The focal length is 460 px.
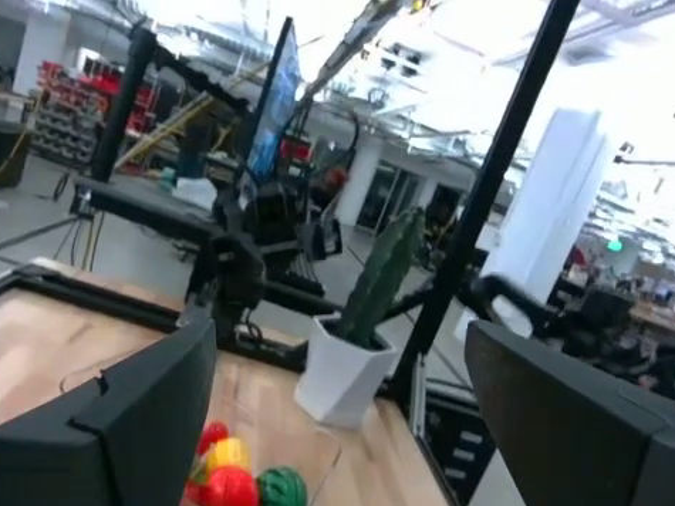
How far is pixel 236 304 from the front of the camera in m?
0.709

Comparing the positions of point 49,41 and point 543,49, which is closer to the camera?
point 543,49

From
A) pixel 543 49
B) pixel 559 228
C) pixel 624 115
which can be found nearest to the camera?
pixel 543 49

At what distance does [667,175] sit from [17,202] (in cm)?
575.2

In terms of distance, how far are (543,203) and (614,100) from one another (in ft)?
4.745

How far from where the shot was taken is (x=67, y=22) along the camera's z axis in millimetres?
3941

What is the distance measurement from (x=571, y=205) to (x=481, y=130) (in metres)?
1.457

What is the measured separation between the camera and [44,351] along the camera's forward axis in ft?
1.707

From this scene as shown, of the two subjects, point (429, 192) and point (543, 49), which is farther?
point (429, 192)

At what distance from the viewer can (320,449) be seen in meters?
0.550

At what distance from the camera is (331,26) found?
3.854m

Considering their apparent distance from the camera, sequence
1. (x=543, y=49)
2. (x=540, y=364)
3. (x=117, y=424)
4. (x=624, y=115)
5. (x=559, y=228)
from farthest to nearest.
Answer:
(x=624, y=115), (x=559, y=228), (x=543, y=49), (x=540, y=364), (x=117, y=424)

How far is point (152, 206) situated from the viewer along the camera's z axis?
1.128 m

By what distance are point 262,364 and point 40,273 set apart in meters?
0.379

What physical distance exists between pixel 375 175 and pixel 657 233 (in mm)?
2724

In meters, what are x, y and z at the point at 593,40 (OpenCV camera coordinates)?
(2.246, -1.875, 4.241)

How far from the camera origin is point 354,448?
58.0 cm

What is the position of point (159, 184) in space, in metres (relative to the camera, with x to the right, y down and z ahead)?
(-0.557, -0.215, 1.399)

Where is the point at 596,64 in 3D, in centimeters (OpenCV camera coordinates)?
(232.5, -170.1, 434.2)

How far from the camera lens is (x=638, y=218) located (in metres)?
4.704

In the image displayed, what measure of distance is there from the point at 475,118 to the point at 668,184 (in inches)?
73.52

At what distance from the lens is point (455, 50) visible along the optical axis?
4.719m

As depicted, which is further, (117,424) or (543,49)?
(543,49)
